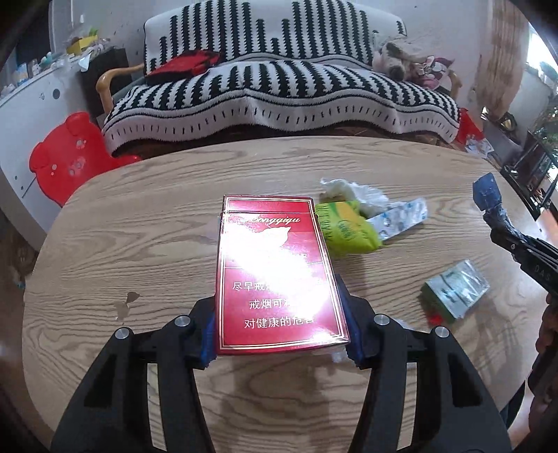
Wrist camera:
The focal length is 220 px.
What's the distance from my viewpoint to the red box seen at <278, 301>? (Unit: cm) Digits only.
9.0
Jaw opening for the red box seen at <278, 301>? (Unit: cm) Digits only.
5.6
